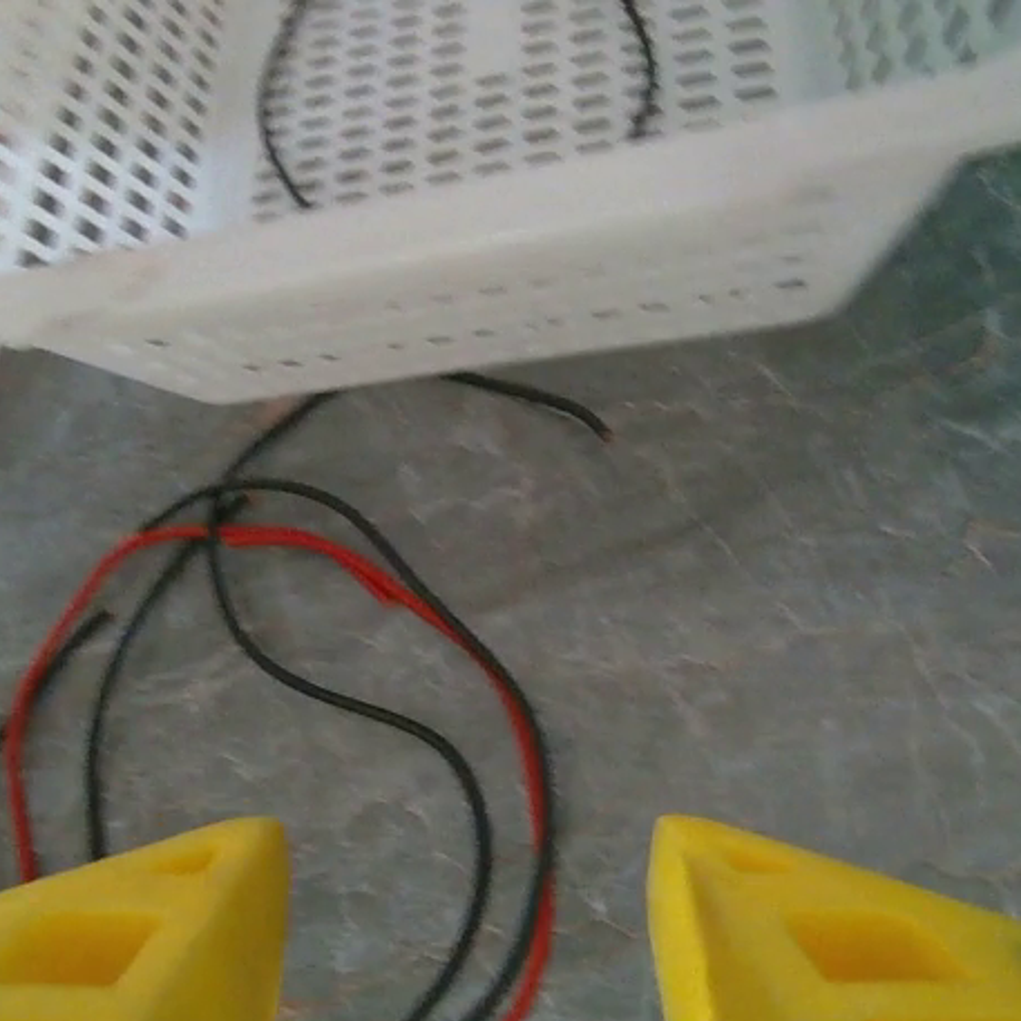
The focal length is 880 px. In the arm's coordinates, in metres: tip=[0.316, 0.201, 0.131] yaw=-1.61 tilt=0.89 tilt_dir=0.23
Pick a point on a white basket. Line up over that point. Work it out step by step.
White basket: at (34, 150)
Where the gripper would land: (632, 873)
Gap right in the picture ~ -0.136 m
Gap up in the picture ~ 0.182 m
Picture right, in the arm's axes = (cos(yaw), sin(yaw)) = (cos(-1.61), sin(-1.61)) = (-0.039, -0.999)
Picture up, in the arm's axes = (-sin(yaw), cos(yaw)) = (0.999, -0.039)
Move = gap right * picture right + gap up * picture up = -0.136 * (-0.039, -0.999) + 0.182 * (0.999, -0.039) = (0.187, 0.129) m
New position = tip + move = (0.316, 0.201) + (0.187, 0.129) = (0.503, 0.330) m
Distance to move = sqrt(0.187**2 + 0.129**2) = 0.227 m
Lined up before moving (within 0.02 m)? 0.227 >= 0.02, so no
